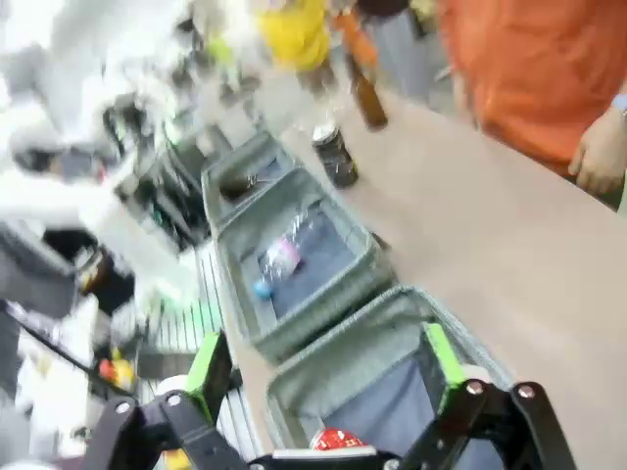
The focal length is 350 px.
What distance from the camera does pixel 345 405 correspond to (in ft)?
1.335

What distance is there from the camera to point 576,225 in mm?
403

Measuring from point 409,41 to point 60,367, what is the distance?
2.289 meters

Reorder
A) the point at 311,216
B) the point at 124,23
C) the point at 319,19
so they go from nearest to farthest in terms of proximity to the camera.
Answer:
the point at 311,216 → the point at 319,19 → the point at 124,23

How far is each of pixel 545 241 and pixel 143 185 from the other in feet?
8.432

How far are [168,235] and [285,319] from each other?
2.291 m

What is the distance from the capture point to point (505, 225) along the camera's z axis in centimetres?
46.9

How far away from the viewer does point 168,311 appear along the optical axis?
963 millimetres

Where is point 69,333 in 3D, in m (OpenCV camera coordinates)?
(-0.896, 0.334, 1.053)

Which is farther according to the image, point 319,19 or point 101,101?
point 319,19

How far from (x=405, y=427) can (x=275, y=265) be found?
34.0 cm

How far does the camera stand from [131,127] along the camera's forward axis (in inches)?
34.28

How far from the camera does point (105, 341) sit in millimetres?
1016

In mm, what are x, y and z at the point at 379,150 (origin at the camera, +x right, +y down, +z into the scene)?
(142, -199, 745)

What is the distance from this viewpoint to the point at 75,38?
345.8 cm

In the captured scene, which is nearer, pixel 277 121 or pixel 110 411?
pixel 110 411

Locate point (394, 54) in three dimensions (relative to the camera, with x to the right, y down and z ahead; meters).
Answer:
(0.481, -1.127, 1.893)

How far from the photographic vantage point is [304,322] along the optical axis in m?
0.444

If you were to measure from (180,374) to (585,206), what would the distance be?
0.759 m

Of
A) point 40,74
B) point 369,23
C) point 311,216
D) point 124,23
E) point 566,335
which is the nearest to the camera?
point 566,335

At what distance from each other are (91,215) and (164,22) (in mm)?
4982

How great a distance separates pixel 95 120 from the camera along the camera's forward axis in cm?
82.8

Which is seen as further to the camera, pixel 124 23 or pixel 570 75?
pixel 124 23
